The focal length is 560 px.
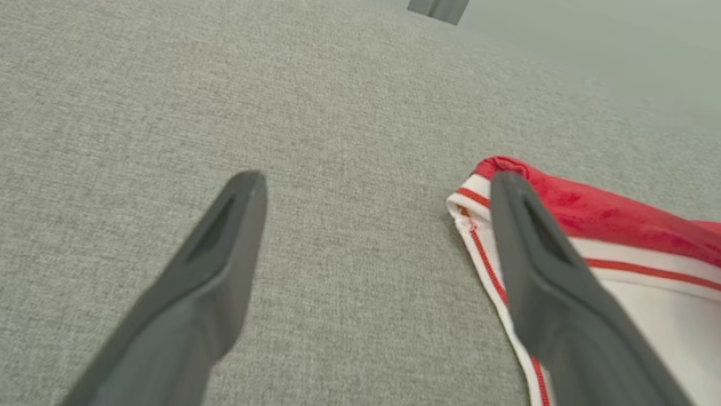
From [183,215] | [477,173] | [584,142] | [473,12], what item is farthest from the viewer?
[473,12]

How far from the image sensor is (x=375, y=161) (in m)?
0.262

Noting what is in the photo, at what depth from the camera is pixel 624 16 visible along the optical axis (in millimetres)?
752

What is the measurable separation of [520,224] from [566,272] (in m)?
0.012

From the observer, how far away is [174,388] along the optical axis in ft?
0.229

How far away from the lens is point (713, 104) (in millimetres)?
872

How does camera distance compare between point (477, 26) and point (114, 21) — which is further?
point (477, 26)

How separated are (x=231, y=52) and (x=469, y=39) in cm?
20.2

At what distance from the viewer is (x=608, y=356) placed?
0.222 feet

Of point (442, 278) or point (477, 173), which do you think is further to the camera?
point (477, 173)

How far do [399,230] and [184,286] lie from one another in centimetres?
16.4

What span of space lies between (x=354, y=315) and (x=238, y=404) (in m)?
0.052

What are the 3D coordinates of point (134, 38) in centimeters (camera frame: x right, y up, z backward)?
(-11.1, 8.2, -26.8)

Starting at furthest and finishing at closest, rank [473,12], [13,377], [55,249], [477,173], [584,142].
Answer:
[473,12] → [584,142] → [477,173] → [55,249] → [13,377]

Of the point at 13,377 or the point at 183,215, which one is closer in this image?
the point at 13,377

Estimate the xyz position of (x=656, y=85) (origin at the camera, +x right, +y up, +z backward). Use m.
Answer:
(0.459, 0.183, -0.835)

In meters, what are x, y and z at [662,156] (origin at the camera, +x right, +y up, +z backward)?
(0.202, 0.032, -0.363)

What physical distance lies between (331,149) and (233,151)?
4.6cm

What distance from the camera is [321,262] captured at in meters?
0.212

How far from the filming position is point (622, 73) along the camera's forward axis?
81.6 cm

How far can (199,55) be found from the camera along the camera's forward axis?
10.82 inches

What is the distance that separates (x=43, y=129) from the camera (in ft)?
0.693
